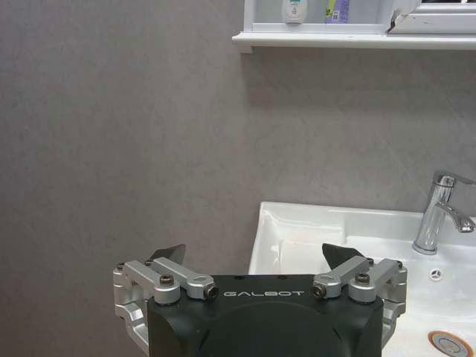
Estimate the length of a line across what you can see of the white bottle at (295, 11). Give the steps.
True size ≈ 4.8 cm
Edges: (282, 11), (306, 11)
Apparent size = 306 − 282 = 24 px
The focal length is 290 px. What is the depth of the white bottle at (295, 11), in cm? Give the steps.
Depth = focal length × true size / apparent size = 290 × 4.8 / 24 = 58.0 cm
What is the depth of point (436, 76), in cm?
63.7
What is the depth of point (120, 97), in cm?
73.7
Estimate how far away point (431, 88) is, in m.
0.65
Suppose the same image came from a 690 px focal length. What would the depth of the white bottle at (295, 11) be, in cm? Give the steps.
Depth = focal length × true size / apparent size = 690 × 4.8 / 24 = 138.0 cm
